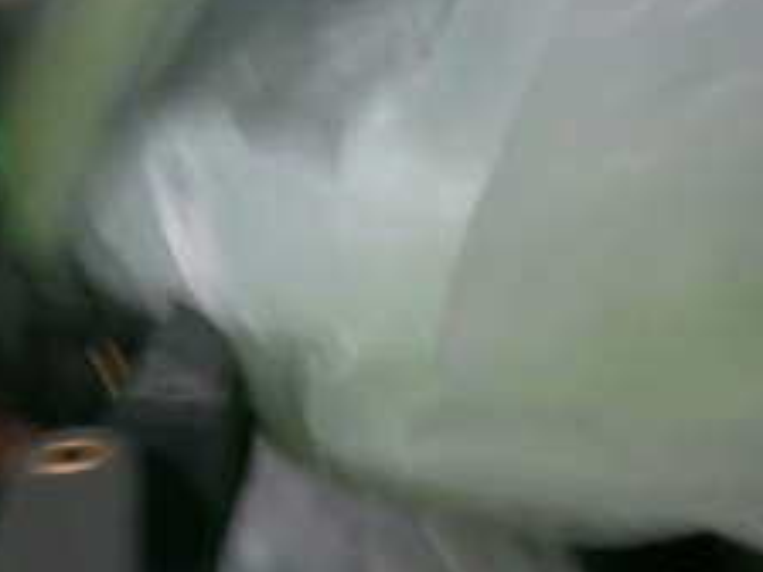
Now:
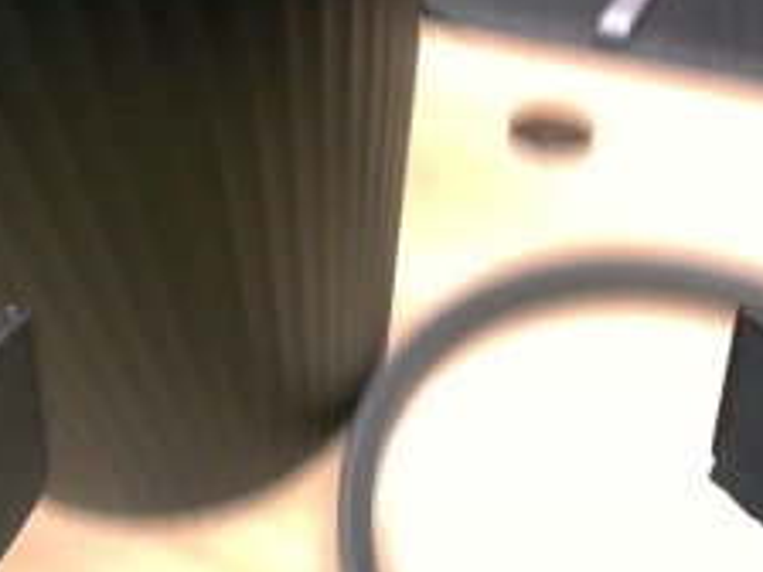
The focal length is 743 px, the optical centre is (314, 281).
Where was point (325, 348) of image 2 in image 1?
out of view
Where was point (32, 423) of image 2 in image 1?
on the gripper
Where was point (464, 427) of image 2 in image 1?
out of view
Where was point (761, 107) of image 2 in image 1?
out of view
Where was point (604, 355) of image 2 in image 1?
out of view
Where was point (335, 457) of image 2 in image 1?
out of view
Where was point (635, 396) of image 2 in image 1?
out of view
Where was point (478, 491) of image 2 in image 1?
out of view
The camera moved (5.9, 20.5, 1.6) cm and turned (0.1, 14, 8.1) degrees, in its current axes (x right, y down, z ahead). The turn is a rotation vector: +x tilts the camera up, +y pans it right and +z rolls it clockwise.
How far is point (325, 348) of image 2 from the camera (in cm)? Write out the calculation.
Match in image 1: out of view, so can't triangulate
Depth ≈ 24.2 cm
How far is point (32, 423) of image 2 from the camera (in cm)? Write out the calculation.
Match in image 1: it moves with the camera, so can't triangulate
Depth ≈ 8.7 cm
